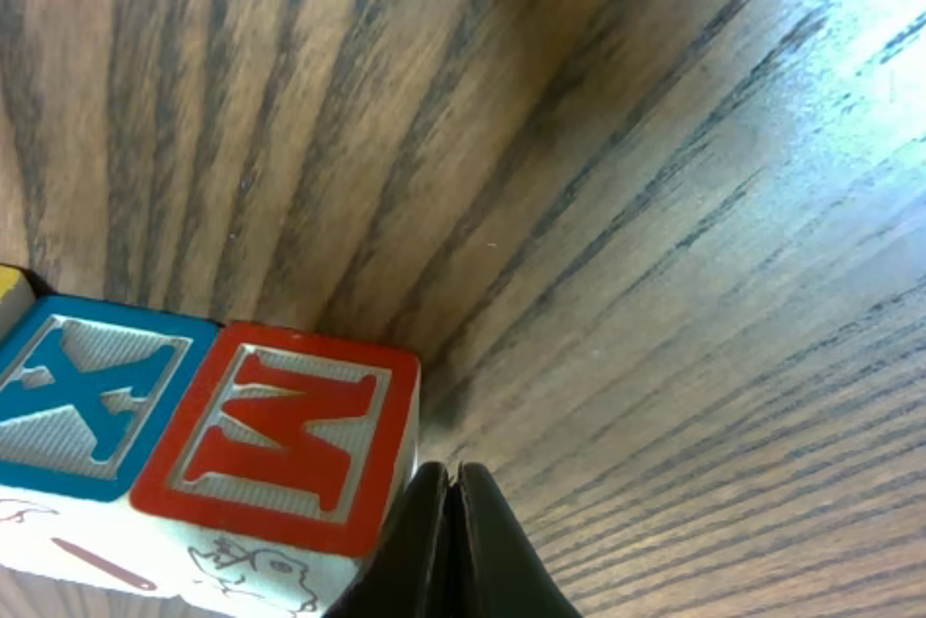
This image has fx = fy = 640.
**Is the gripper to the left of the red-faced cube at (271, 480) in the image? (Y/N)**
N.

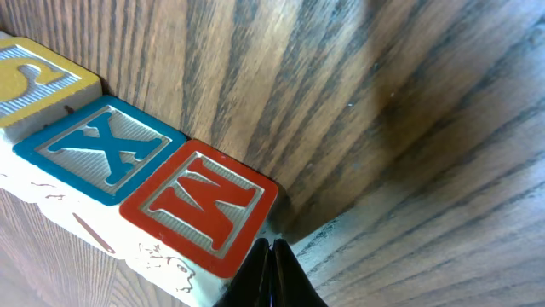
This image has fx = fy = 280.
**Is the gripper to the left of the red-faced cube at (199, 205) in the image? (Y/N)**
N.

